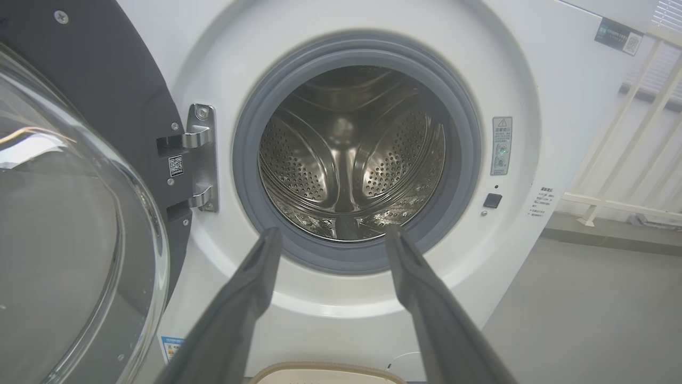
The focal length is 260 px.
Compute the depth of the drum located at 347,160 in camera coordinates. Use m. 0.624 metres
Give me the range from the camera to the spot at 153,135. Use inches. 8.5 inches
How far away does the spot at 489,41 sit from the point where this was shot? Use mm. 273 millimetres
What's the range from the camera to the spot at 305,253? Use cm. 38.8 centimetres
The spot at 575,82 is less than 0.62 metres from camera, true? yes
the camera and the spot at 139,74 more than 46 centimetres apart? no
